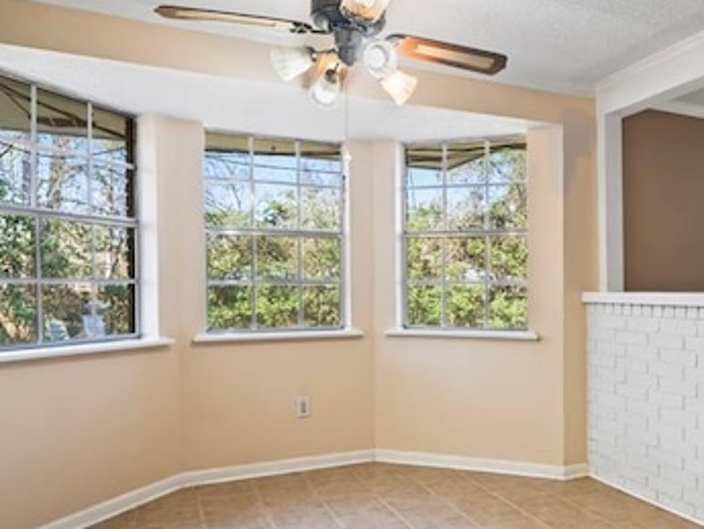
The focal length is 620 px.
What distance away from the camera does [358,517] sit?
10.6 feet

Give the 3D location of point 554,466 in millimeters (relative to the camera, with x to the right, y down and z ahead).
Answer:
(1263, 1260, 3714)

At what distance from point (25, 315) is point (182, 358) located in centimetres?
89

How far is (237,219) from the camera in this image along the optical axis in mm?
4212

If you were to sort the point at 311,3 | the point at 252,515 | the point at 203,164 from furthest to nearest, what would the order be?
the point at 203,164 → the point at 252,515 → the point at 311,3

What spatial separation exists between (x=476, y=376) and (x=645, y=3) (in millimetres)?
2369

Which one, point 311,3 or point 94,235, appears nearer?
point 311,3

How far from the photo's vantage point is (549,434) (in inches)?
147

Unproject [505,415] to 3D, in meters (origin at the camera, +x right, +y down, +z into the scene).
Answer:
(0.99, 0.97, 3.86)

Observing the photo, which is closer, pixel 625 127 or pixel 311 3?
pixel 311 3

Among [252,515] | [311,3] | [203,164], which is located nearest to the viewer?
[311,3]

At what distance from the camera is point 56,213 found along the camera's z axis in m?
3.51

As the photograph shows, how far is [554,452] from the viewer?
12.2 feet

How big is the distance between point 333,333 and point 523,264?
134 cm

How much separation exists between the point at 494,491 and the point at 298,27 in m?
2.67

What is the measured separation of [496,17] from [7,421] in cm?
288

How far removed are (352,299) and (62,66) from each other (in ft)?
6.86

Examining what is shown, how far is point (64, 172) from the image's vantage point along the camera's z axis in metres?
3.60

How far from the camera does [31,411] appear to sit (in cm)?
316

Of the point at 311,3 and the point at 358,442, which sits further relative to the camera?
the point at 358,442

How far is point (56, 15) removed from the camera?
117 inches

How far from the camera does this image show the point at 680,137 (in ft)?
13.4

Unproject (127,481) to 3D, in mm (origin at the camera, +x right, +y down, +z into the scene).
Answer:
(-1178, 1172, 3597)
